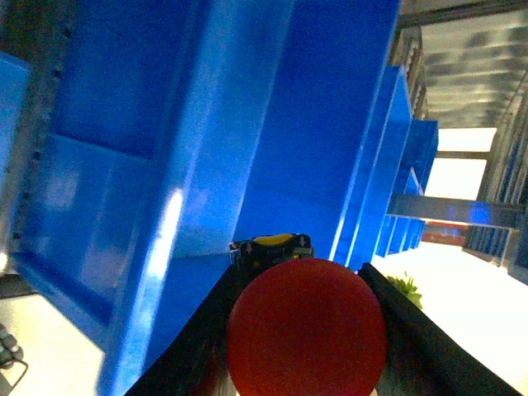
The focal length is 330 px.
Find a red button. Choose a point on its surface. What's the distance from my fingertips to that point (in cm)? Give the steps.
Where the fingertips would meet: pixel (292, 272), depth: about 10.2 cm
Red button: pixel (306, 330), depth: about 6.9 cm
Ahead = object depth - fingertip depth = 6.9 - 10.2 = -3.3 cm
Right of the fingertips: about 0.0 cm
Down from the fingertips: about 0.5 cm
Distance = sqrt(ahead^2 + right^2 + down^2) = sqrt((-3.3)^2 + 0.0^2 + 0.5^2) = 3.3 cm
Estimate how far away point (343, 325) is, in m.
0.069
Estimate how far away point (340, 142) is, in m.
0.494
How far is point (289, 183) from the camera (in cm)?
52.4
